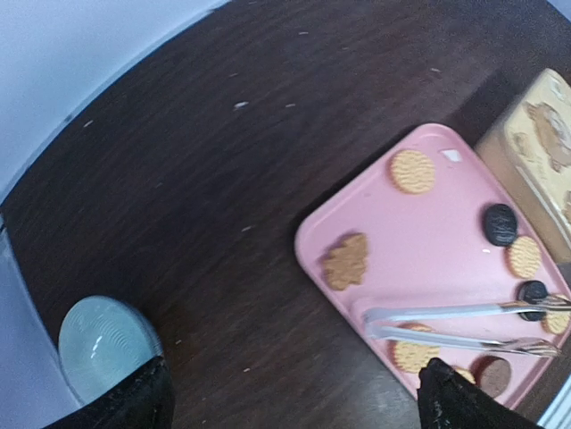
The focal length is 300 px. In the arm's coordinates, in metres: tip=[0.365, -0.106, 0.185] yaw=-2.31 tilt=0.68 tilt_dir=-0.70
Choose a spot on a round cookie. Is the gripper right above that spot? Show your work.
Round cookie: at (411, 170)
Spot straight below the gripper: (303, 329)
Gap right in the image ≈ 0.110 m
Gap up in the image ≈ 0.150 m
Image right, in the arm's axes = (cos(yaw), sin(yaw)) = (cos(-2.31), sin(-2.31)) = (-0.674, -0.739)
Image up, in the arm's axes = (-sin(yaw), cos(yaw)) = (0.739, -0.674)
Move = gap right · image right + gap up · image up = 0.110 · (-0.674, -0.739) + 0.150 · (0.739, -0.674) = (0.037, -0.182) m
New position = tip + move = (0.365, -0.106) + (0.037, -0.182) = (0.402, -0.288) m
Distance to move = √(0.037² + (-0.182)²) = 0.186 m
Lined up (within 0.02 m)? 0.186 ≥ 0.02, so no
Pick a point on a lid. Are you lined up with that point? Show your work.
Lid: at (538, 124)
Spot straight below the gripper: (303, 329)
Gap right in the image ≈ 0.257 m
Gap up in the image ≈ 0.191 m
Image right, in the arm's axes = (cos(yaw), sin(yaw)) = (cos(-2.31), sin(-2.31)) = (-0.674, -0.739)
Image up, in the arm's axes = (-sin(yaw), cos(yaw)) = (0.739, -0.674)
Move = gap right · image right + gap up · image up = 0.257 · (-0.674, -0.739) + 0.191 · (0.739, -0.674) = (-0.032, -0.319) m
New position = tip + move = (0.365, -0.106) + (-0.032, -0.319) = (0.333, -0.425) m
Distance to move = √((-0.032)² + (-0.319)²) = 0.321 m
Lined up (within 0.02 m)? 0.321 ≥ 0.02, so no
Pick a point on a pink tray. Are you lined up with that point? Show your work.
Pink tray: at (433, 258)
Spot straight below the gripper: (303, 329)
Gap right in the image ≈ 0.128 m
Gap up in the image ≈ 0.063 m
Image right, in the arm's axes = (cos(yaw), sin(yaw)) = (cos(-2.31), sin(-2.31)) = (-0.674, -0.739)
Image up, in the arm's axes = (-sin(yaw), cos(yaw)) = (0.739, -0.674)
Move = gap right · image right + gap up · image up = 0.128 · (-0.674, -0.739) + 0.063 · (0.739, -0.674) = (-0.040, -0.137) m
New position = tip + move = (0.365, -0.106) + (-0.040, -0.137) = (0.325, -0.243) m
Distance to move = √((-0.040)² + (-0.137)²) = 0.143 m
Lined up (within 0.02 m)? 0.143 ≥ 0.02, so no
